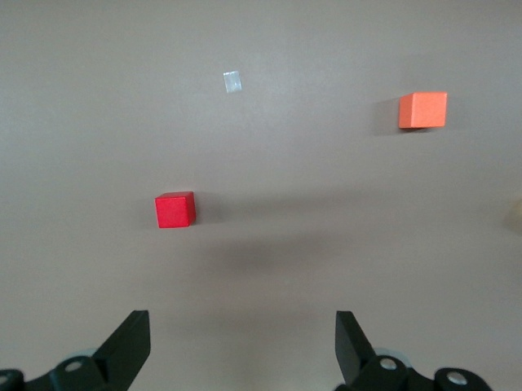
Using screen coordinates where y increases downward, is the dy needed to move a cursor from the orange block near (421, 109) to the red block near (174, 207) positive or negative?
Positive.
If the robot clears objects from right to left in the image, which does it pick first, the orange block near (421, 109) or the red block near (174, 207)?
The orange block.
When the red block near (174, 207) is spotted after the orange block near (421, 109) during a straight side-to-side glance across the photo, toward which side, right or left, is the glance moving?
Left.
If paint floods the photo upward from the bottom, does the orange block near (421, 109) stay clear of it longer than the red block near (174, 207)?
Yes.
